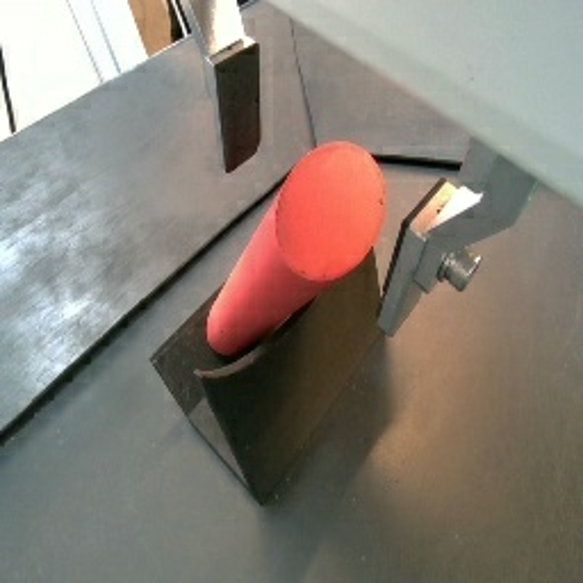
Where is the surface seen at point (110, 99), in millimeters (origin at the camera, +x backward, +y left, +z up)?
(-413, 204, 171)

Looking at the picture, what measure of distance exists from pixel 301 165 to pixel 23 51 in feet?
1.64

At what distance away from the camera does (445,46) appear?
64 mm

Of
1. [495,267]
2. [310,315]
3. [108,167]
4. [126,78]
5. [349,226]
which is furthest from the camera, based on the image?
[126,78]

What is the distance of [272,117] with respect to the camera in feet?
1.58

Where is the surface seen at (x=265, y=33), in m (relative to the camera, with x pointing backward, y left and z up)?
(-0.520, 0.029, 0.288)

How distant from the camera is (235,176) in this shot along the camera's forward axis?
0.43 metres

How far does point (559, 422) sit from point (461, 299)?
0.269 feet

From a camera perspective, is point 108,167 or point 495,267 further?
point 108,167

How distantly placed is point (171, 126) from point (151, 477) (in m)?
0.32

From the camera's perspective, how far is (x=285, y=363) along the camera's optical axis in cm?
18.1

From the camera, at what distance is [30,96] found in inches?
18.01

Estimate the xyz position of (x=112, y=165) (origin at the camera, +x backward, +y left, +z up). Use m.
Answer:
(-0.391, 0.190, 0.107)

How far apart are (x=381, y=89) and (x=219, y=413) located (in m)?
0.36

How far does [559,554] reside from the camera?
5.45 inches

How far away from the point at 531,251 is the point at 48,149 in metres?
0.45

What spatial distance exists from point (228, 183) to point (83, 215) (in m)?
0.16

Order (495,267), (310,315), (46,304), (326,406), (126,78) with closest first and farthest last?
(310,315)
(326,406)
(495,267)
(46,304)
(126,78)

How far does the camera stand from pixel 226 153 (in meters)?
0.17

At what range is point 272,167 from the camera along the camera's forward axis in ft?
1.50

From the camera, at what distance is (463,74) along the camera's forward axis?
0.209ft

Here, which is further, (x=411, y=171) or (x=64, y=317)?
(x=411, y=171)

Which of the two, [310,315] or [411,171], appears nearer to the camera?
[310,315]
